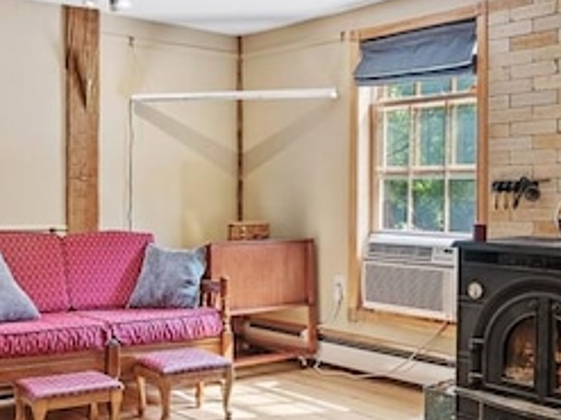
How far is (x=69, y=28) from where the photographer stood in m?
5.27

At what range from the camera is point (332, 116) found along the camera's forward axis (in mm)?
5582

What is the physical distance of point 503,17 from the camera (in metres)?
4.49

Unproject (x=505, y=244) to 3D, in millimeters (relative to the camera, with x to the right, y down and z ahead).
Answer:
(854, 129, 3205)

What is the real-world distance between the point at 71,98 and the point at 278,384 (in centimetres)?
226

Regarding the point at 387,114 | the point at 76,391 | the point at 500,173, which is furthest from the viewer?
the point at 387,114

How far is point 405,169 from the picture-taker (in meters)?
5.30

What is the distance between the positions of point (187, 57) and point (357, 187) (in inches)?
64.0

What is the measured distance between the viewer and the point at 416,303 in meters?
5.02

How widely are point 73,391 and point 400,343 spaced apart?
7.16 feet

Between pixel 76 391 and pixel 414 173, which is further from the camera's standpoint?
pixel 414 173

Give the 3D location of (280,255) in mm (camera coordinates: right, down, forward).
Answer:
(-7, 301, 5501)

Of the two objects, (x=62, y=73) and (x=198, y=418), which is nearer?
(x=198, y=418)

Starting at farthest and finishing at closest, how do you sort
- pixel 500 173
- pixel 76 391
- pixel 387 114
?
pixel 387 114 → pixel 500 173 → pixel 76 391

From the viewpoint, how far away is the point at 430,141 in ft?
16.9

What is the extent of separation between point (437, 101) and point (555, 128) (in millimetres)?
964

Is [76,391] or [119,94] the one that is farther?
[119,94]

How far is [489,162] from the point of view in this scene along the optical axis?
4.57 metres

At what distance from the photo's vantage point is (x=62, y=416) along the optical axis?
428 cm

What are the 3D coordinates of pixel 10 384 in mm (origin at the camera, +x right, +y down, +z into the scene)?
(-1334, 861, 3995)

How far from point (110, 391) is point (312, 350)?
2003 mm

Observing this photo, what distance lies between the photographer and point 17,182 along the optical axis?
16.6 feet

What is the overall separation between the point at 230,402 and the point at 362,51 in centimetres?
240
